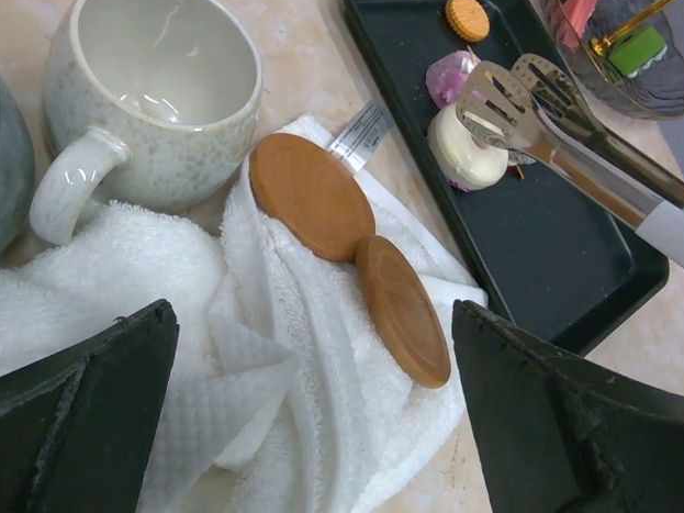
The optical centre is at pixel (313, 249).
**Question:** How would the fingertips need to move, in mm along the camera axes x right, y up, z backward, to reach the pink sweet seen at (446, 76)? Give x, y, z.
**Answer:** [108, 159, -232]

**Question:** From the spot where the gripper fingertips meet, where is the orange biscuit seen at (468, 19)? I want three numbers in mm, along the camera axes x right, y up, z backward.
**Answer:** [143, 231, -285]

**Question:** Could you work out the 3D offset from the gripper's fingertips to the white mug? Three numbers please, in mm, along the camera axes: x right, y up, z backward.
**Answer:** [-85, 114, -107]

